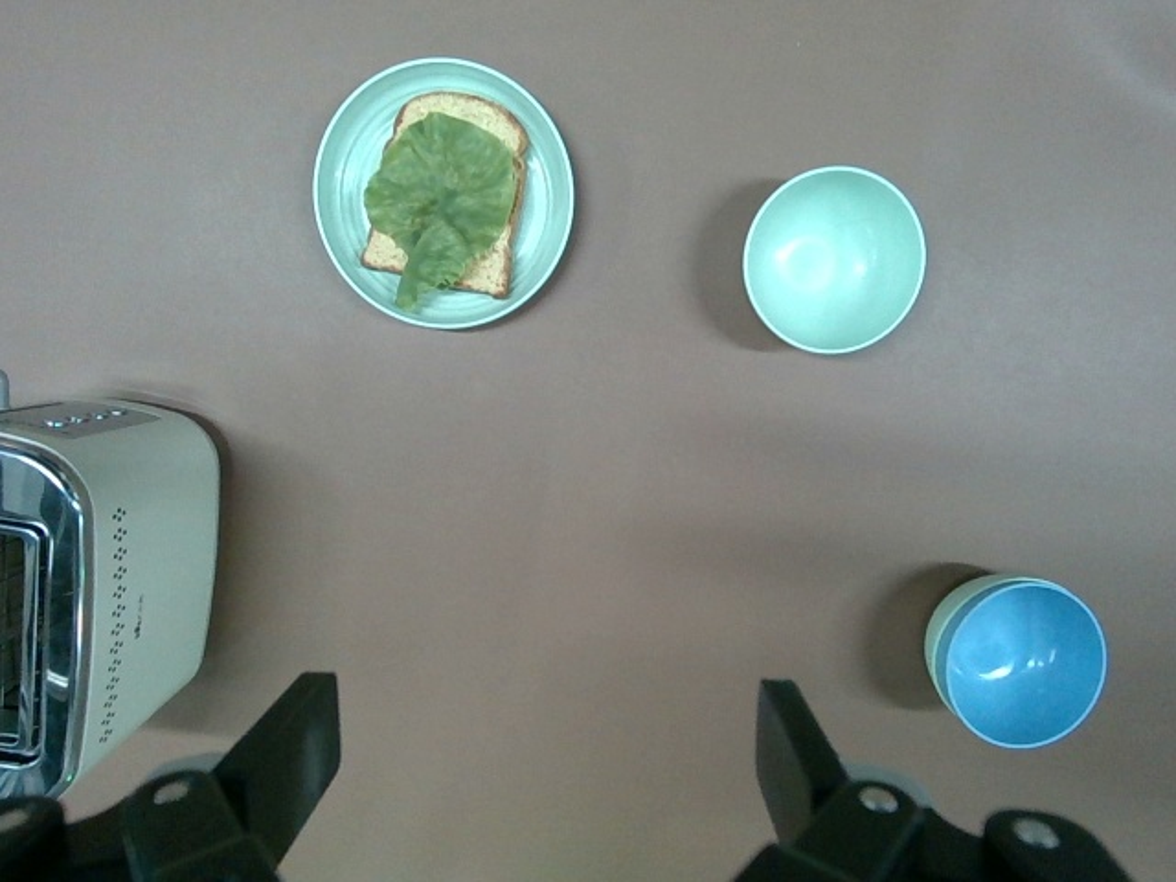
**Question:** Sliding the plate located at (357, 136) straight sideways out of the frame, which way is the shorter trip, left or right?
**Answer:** Left.

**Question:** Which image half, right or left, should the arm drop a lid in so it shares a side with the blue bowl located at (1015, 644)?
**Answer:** Right.

